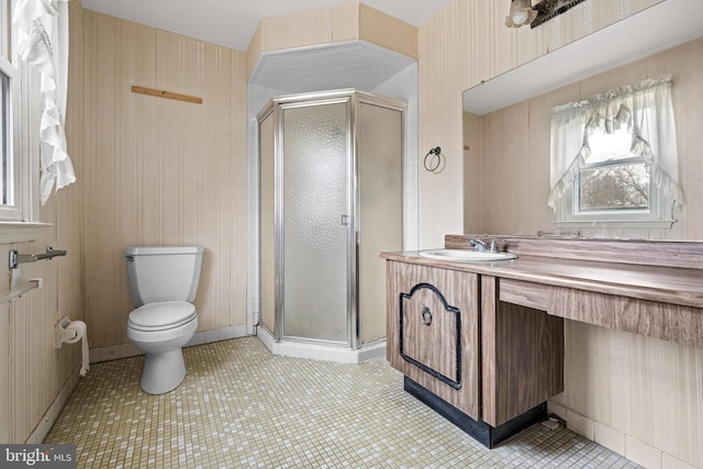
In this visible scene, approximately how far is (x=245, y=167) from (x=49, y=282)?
1.52 meters

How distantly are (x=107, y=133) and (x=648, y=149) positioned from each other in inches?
119

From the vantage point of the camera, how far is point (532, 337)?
1325mm

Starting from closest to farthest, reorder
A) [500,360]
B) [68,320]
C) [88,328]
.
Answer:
[500,360], [68,320], [88,328]

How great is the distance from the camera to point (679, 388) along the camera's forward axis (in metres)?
1.12

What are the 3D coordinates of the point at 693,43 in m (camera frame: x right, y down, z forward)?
(1.18, -0.66, 1.07)

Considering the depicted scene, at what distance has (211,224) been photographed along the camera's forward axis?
98.7 inches

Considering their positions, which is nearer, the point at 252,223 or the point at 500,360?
the point at 500,360

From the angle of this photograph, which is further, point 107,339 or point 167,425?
point 107,339

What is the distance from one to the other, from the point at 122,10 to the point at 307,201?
1.78 meters

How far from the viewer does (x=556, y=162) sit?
1.47m

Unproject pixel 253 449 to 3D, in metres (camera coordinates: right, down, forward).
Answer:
(-0.41, 0.90, 1.30)

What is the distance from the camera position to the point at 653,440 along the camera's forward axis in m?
1.19

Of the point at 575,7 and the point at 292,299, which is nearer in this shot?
the point at 575,7

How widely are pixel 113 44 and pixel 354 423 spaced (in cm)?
287

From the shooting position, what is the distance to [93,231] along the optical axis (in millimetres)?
2129

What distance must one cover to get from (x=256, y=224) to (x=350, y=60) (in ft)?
4.92

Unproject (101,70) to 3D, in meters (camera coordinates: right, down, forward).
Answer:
(-1.72, -1.13, 2.15)

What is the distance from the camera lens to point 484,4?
1771 mm

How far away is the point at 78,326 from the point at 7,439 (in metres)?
0.64

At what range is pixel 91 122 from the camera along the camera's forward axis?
6.95 ft

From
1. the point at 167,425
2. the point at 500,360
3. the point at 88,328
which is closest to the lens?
the point at 500,360

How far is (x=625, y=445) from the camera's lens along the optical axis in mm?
1255
